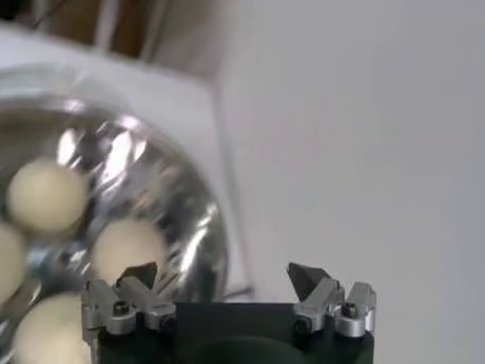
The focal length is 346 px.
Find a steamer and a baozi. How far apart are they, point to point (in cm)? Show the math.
Steamer: at (172, 183), depth: about 40.4 cm
Baozi: at (49, 195), depth: about 33.5 cm
Offset across the image: about 11.4 cm
Depth offset = 40.4 - 33.5 = 6.9 cm
Distance = sqrt(offset across the image^2 + depth offset^2) = sqrt(11.4^2 + 6.9^2) = 13.3 cm
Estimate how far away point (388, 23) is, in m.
0.409
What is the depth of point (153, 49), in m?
1.553
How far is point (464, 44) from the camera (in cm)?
32.0
